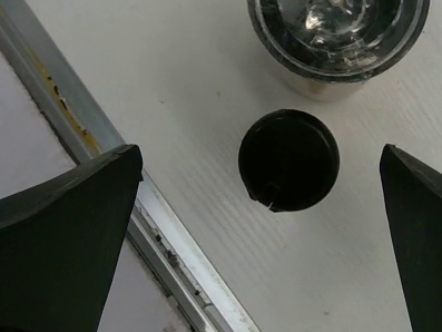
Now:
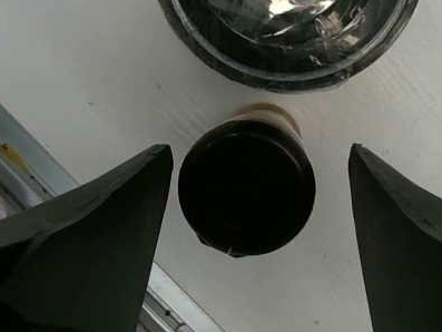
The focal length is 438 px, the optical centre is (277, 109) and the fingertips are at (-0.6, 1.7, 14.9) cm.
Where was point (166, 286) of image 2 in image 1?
[199, 267]
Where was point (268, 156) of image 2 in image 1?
[306, 137]
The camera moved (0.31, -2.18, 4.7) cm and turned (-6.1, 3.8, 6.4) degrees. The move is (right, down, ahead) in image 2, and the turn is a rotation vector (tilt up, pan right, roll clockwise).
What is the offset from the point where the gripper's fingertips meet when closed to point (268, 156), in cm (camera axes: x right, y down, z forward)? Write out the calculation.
Same point in image 1: (306, 137)
Lens distortion: small
With the camera's turn undone = (306, 137) rotated by (6.1, -3.8, -6.4) degrees = (277, 89)
Disparity in y = 89 - 156 = -67 px
Pixels from centre = 89 - 109 = -20 px
Depth = (focal length · move down - pixels from centre · move ahead) / disparity = (438 · (-2.18) - (-20) · 4.7) / (-67) = (-954.84 - (-94)) / (-67) = -860.84 / (-67) = 12.8 cm
Right of the camera = (x - centre x) · depth / focal length = (268 - 277) · 12.8 / 438 = -0.3 cm
Down from the camera = (y - centre y) · depth / focal length = (156 - 109) · 12.8 / 438 = 1.4 cm
Offset = (right, down, depth) - fingertips = (-0.3, 1.4, 12.8) - (-0.6, 1.7, 14.9) = (0.3, -0.3, -2.1) cm
Would closing now pinch that exact spot? maybe
